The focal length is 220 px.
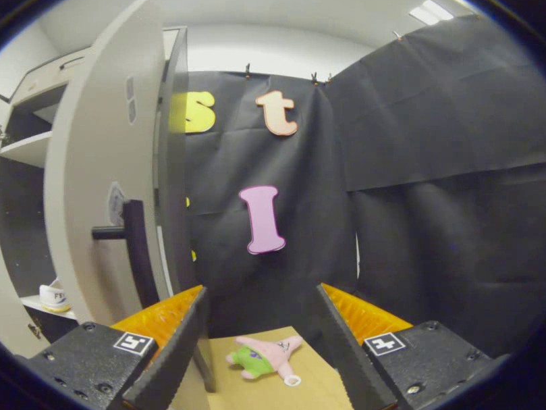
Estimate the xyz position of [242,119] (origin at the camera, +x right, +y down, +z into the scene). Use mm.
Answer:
(-134, -443, 916)

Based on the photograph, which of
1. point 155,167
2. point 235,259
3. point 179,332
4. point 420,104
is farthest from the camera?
point 235,259

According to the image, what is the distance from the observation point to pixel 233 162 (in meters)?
0.882

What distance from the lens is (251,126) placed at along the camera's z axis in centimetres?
92.1

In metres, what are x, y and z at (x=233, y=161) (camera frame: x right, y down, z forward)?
(-0.163, -0.206, 0.883)

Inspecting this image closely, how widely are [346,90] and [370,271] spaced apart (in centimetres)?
99.3

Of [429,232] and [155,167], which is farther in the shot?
[429,232]

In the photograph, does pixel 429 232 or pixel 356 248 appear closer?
pixel 429 232

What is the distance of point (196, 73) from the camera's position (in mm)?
858

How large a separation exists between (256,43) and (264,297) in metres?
1.602

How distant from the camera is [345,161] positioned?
98.3 cm

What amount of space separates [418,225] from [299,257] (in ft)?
1.724

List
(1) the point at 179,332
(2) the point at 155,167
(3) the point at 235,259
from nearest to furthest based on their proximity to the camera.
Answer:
(1) the point at 179,332, (2) the point at 155,167, (3) the point at 235,259

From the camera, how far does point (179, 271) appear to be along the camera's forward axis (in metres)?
0.344

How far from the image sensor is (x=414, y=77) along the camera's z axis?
54.1cm

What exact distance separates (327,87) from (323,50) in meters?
0.465

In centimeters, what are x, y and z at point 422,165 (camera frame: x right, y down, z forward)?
(54.1, -15.8, 62.9)

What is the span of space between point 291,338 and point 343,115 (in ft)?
3.666

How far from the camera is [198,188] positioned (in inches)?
32.67

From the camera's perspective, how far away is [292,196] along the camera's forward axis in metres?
0.932

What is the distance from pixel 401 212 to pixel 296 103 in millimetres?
768

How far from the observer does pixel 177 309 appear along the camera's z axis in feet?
0.350
